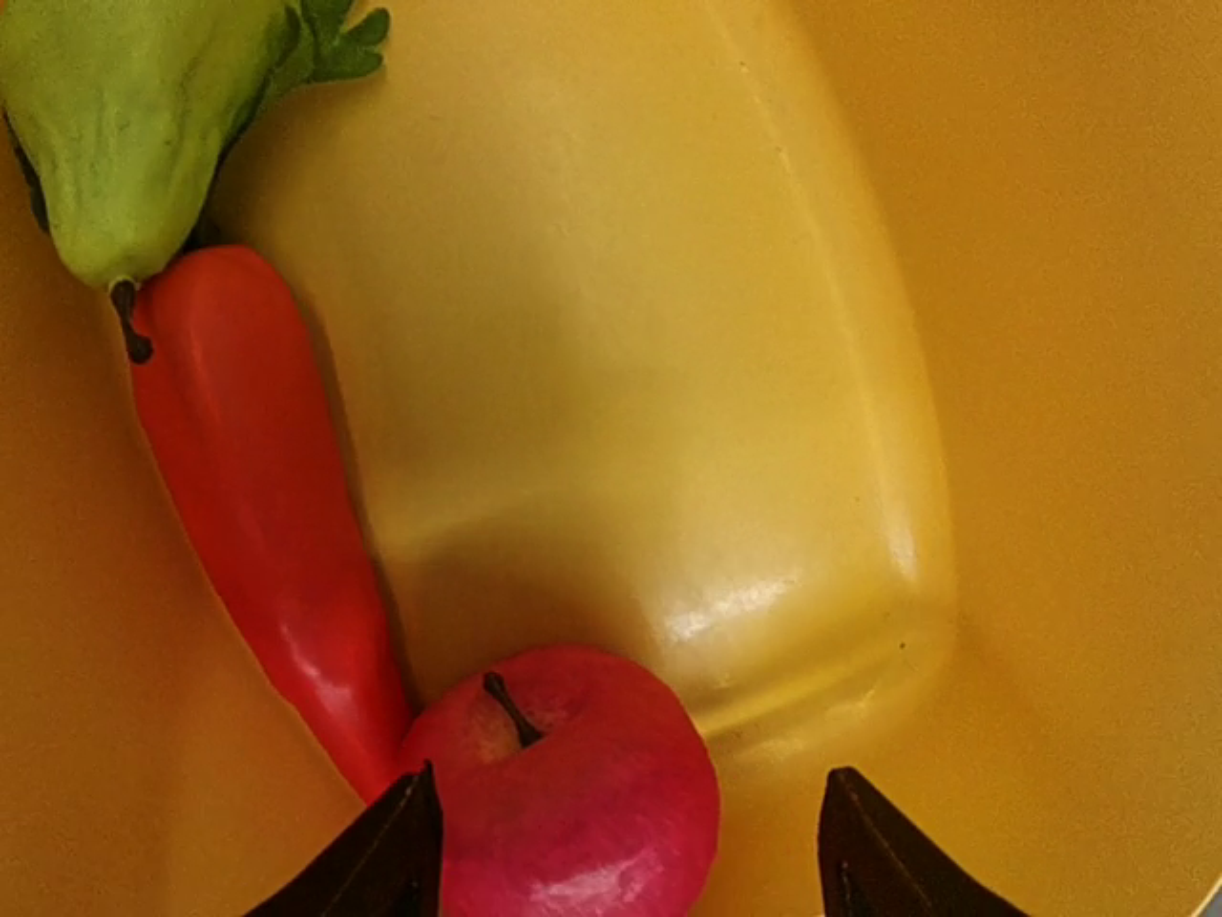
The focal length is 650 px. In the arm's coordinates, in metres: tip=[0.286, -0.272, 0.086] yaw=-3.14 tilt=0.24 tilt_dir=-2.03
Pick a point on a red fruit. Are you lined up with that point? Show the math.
Red fruit: pixel (592, 820)
Where the gripper would land: (606, 672)
Offset right in the image ~ -0.005 m
Offset up in the image ~ -0.013 m
Image right, in the arm's axes = (cos(yaw), sin(yaw)) = (cos(-3.14), sin(-3.14)) = (-1.000, -0.002)
Image up, in the arm's axes = (-sin(yaw), cos(yaw)) = (0.002, -1.000)
Move = offset right * image right + offset up * image up = -0.005 * (-1.000, -0.002) + (-0.013) * (0.002, -1.000) = (0.005, 0.013) m
Target = tip + move = (0.286, -0.272) + (0.005, 0.013) = (0.291, -0.259) m
Distance to move = sqrt(0.005**2 + 0.013**2) = 0.014 m
Lined up (within 0.02 m)? 0.014 < 0.02, so yes
